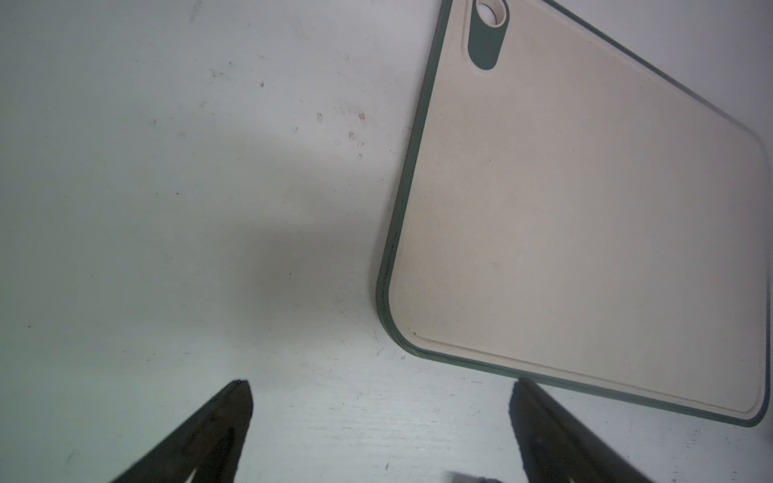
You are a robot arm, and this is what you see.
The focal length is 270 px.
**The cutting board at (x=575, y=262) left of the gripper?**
no

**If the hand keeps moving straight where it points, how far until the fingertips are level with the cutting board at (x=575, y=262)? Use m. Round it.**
0.12 m

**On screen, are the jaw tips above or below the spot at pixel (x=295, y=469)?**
above

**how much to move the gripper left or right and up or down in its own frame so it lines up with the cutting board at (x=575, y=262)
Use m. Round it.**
right 0.15 m, down 0.02 m

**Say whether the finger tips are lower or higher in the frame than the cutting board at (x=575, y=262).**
lower

